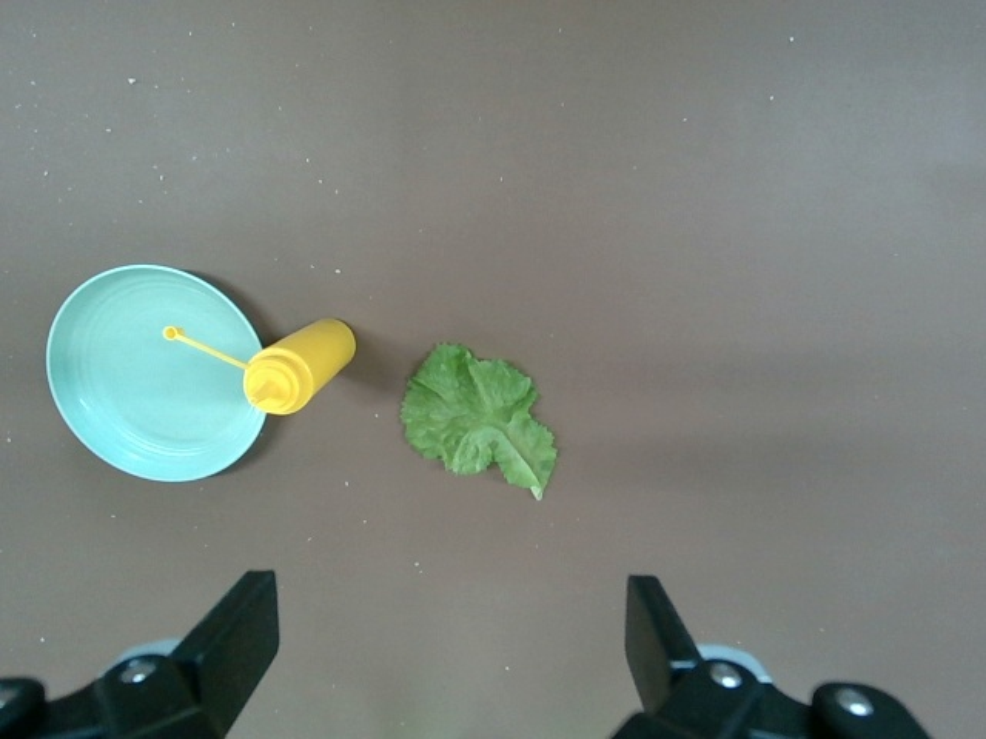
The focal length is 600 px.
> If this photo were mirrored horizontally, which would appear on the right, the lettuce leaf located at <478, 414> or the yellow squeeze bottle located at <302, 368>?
the yellow squeeze bottle
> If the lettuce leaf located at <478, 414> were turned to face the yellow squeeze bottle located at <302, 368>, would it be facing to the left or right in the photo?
left
